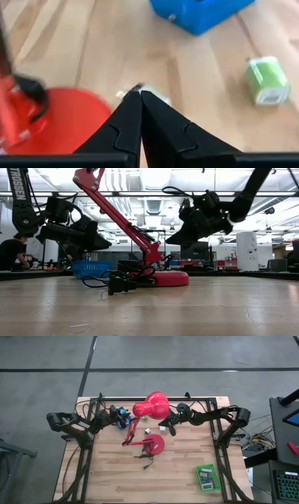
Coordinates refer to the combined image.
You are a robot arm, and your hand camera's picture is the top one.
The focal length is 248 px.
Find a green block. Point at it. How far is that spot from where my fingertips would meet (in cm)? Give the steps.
Where the fingertips would meet: pixel (145, 105), depth ≈ 10.9 cm
Green block: pixel (266, 80), depth ≈ 22.0 cm
Forward = object depth − fingertip depth = 22.0 − 10.9 = 11.1 cm
Right of the fingertips ≈ 11.9 cm
Down from the fingertips ≈ -0.3 cm
Distance = √(forward² + right² + down²) = √(11.1² + 11.9² + (-0.3)²) = 16.3 cm
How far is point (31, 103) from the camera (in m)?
0.22
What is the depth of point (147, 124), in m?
0.09
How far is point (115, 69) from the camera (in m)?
0.30
